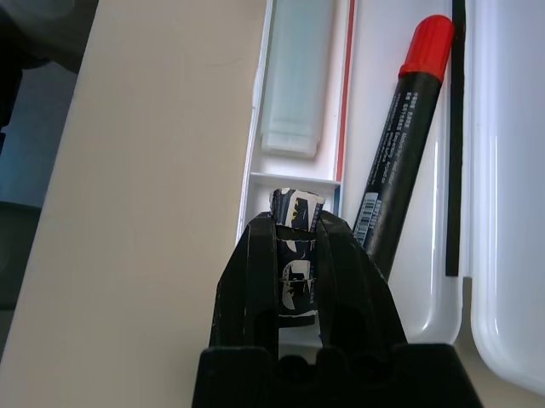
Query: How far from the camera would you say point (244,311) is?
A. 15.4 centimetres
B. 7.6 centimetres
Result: B.
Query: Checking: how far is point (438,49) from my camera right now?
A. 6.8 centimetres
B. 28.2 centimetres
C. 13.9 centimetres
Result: C.
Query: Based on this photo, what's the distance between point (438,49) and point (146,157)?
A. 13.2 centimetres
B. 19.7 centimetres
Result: A.
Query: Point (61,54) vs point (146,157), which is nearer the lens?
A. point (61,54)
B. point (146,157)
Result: B.
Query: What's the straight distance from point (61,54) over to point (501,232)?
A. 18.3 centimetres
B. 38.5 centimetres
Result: B.
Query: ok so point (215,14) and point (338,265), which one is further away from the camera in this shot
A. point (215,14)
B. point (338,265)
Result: A.
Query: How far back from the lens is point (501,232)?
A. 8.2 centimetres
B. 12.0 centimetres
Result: B.
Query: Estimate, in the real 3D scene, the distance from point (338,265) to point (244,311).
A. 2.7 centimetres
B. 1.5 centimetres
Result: A.
